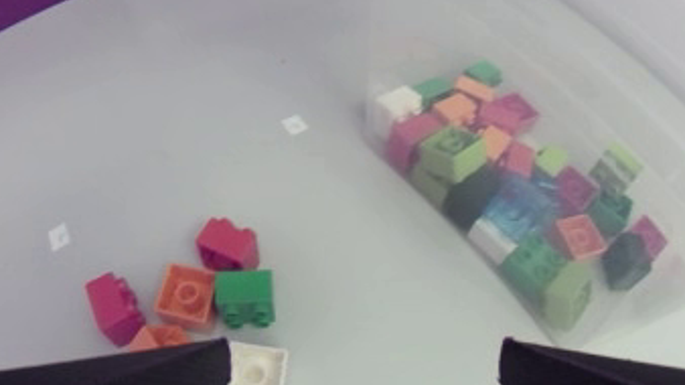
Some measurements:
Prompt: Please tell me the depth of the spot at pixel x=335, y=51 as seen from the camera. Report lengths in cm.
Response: 42.6 centimetres

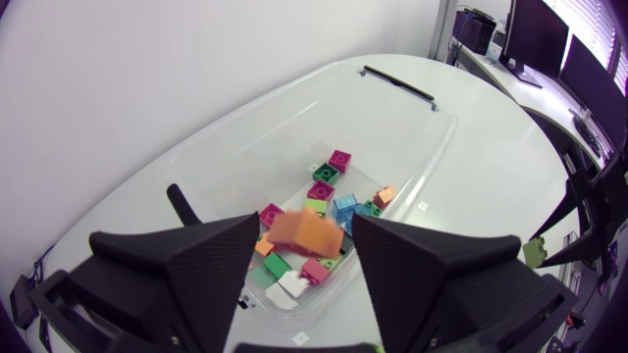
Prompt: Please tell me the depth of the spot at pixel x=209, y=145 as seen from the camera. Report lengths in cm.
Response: 21.1 centimetres

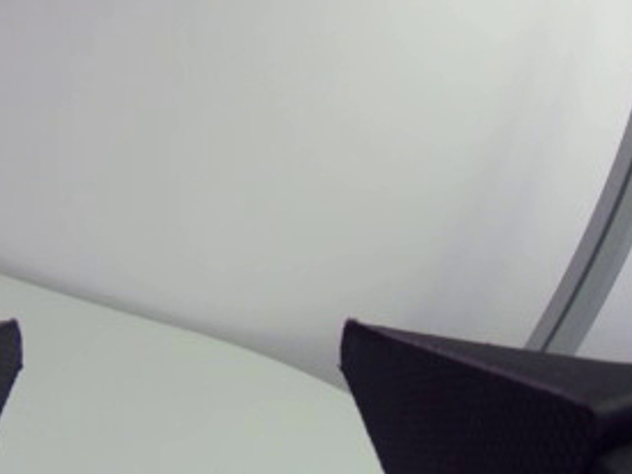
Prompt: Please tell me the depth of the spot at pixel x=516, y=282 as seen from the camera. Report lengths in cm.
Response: 90.9 centimetres

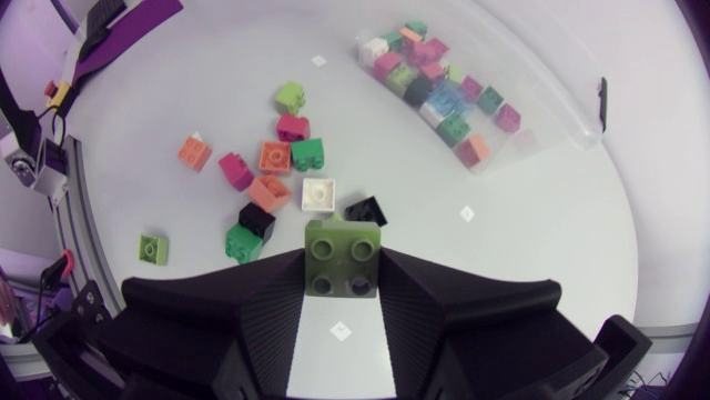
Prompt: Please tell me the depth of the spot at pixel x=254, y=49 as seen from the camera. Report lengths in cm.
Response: 32.6 centimetres

